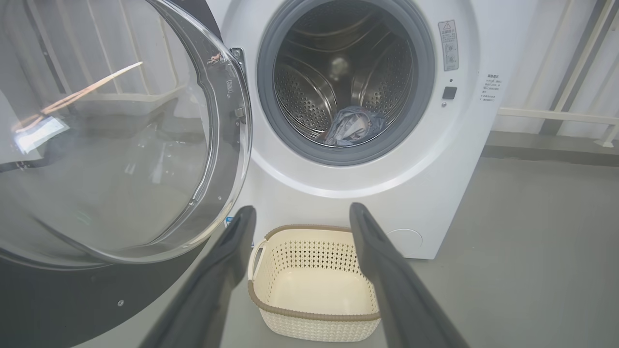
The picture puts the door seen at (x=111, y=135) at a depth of 0.22 m.
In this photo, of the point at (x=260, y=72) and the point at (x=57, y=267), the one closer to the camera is the point at (x=57, y=267).
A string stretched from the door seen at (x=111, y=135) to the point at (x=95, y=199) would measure 0.06 m.
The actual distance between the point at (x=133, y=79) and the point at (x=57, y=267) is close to 0.18 m.
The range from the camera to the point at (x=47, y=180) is 0.17 m.
